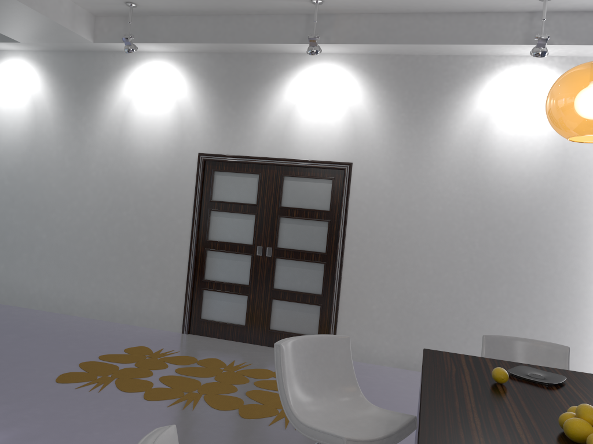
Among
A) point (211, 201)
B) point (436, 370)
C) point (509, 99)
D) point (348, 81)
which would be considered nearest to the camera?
point (436, 370)

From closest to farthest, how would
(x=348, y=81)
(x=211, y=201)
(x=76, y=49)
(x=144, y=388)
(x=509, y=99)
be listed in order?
(x=144, y=388), (x=509, y=99), (x=348, y=81), (x=211, y=201), (x=76, y=49)

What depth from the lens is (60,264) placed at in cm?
626

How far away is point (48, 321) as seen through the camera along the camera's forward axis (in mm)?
5824

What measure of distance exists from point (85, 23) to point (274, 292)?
363 centimetres

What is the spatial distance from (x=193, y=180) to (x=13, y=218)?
8.19ft

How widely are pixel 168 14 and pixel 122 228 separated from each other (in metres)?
2.46

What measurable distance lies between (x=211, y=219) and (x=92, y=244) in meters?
1.55

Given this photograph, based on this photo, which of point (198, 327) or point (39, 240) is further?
point (39, 240)

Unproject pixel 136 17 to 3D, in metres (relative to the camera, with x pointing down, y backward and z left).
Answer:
(-2.28, -5.71, 1.78)

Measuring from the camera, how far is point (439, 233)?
16.9 ft

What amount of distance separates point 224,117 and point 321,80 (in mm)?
1147

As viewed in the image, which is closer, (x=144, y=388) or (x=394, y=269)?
(x=144, y=388)

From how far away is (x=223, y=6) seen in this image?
5.20 m

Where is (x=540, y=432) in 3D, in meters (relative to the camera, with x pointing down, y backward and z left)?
(0.71, -1.74, -0.83)

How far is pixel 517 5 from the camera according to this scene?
4573 mm

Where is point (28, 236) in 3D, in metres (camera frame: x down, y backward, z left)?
(0.18, -6.39, 3.34)

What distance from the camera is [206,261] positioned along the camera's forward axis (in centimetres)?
582

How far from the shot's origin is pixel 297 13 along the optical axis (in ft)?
17.1

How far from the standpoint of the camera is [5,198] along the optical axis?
6479mm

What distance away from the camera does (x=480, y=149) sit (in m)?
5.06

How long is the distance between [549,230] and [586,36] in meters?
1.78

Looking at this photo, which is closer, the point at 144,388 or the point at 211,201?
the point at 144,388
